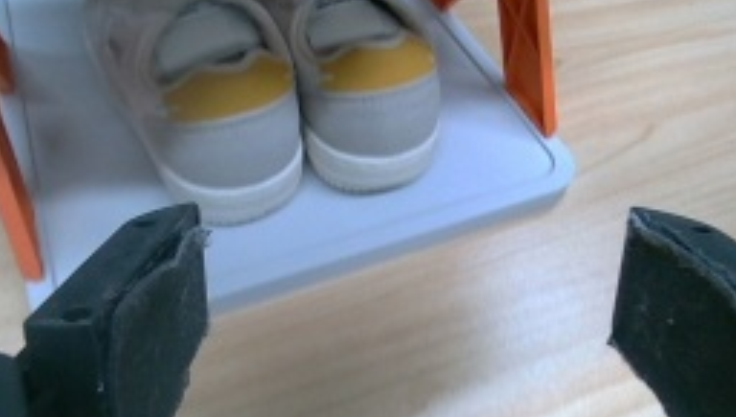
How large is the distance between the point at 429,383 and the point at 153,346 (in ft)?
0.564

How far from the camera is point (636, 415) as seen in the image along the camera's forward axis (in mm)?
235

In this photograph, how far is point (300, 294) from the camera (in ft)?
0.821

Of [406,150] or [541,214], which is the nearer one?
[406,150]

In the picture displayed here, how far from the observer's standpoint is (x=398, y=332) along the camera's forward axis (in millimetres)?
245

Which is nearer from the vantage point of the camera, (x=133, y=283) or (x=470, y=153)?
(x=133, y=283)

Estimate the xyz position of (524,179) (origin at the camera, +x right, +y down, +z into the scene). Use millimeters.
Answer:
(72, -13, 291)

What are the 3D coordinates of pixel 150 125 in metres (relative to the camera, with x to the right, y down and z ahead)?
(-0.081, -0.031, 0.231)

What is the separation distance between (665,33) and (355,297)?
281mm

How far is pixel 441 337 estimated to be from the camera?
0.807 feet

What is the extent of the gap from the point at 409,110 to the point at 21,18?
0.729 ft

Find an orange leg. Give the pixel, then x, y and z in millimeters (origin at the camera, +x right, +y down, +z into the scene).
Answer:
(524, 1), at (73, -97, 293)

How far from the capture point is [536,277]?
26.9 centimetres

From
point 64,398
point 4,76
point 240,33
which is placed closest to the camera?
point 64,398

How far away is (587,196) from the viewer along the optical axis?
302 mm

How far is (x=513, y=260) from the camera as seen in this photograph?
27.4 cm

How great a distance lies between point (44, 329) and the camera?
0.064m

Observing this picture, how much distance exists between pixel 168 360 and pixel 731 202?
308mm
